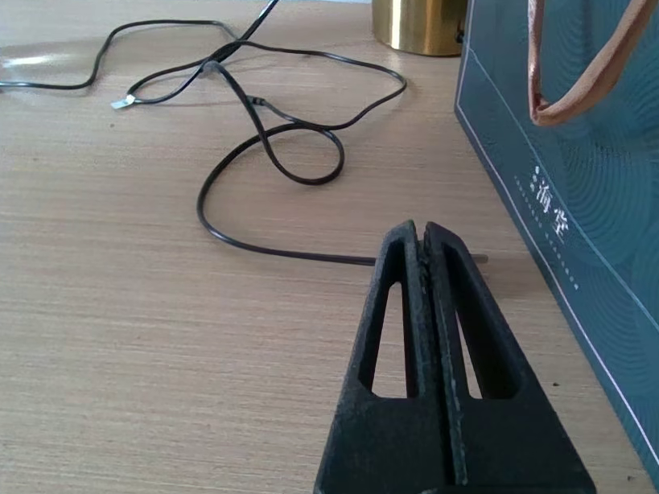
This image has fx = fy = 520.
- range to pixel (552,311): 27 cm
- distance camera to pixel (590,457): 22 cm
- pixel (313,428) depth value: 23 cm
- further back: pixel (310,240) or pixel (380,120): pixel (380,120)
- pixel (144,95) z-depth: 45 cm
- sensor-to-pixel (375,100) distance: 42 cm
